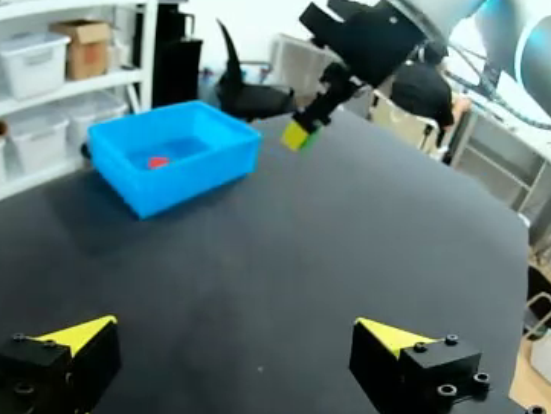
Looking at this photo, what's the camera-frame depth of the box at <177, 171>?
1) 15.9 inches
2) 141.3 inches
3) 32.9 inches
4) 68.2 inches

1)

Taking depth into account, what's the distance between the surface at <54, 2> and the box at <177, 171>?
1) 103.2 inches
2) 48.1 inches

2)

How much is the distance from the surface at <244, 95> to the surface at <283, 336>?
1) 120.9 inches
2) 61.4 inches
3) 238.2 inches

2)

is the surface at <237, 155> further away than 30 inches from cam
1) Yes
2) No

2)

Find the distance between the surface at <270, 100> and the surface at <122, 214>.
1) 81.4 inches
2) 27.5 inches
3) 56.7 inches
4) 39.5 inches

3)

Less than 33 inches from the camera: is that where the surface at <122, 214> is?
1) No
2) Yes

2)

